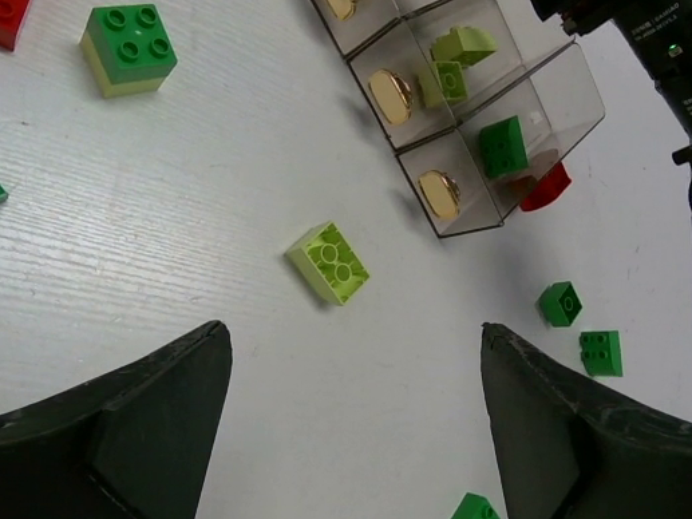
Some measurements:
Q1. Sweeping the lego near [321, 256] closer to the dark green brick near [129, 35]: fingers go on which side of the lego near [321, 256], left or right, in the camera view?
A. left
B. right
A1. B

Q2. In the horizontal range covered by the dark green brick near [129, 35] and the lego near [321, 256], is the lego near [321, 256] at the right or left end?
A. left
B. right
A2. B

